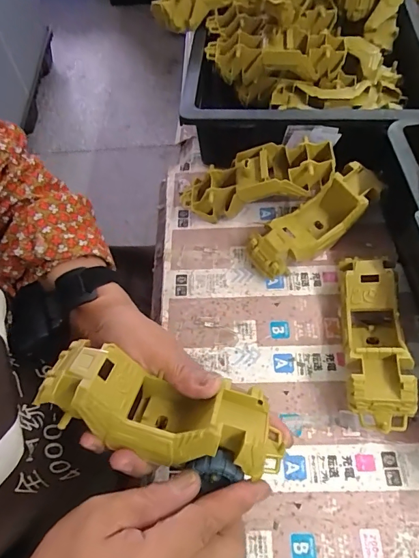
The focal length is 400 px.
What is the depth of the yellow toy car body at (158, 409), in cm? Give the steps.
Endpoints: (44, 377), (285, 451)
Actual size ≈ 17.9 cm
Apparent size = sqrt((285 - 44)^2 + (451 - 377)^2) = 252 px
Distance = focal length * actual size / apparent size = 400 * 17.9 / 252 = 28.4 cm
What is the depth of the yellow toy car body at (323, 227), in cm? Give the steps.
Endpoints: (255, 268), (376, 177)
Actual size ≈ 17.0 cm
Apparent size = sqrt((376 - 255)^2 + (268 - 177)^2) = 151 px
Distance = focal length * actual size / apparent size = 400 * 17.0 / 151 = 45.0 cm
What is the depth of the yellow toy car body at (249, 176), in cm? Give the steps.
Endpoints: (180, 198), (335, 159)
Actual size ≈ 18.6 cm
Apparent size = sqrt((335 - 180)^2 + (198 - 159)^2) = 160 px
Distance = focal length * actual size / apparent size = 400 * 18.6 / 160 = 46.5 cm
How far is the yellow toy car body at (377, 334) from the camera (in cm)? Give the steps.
Endpoints: (370, 259), (386, 433)
Actual size ≈ 16.6 cm
Apparent size = sqrt((386 - 370)^2 + (433 - 259)^2) = 175 px
Distance = focal length * actual size / apparent size = 400 * 16.6 / 175 = 37.9 cm
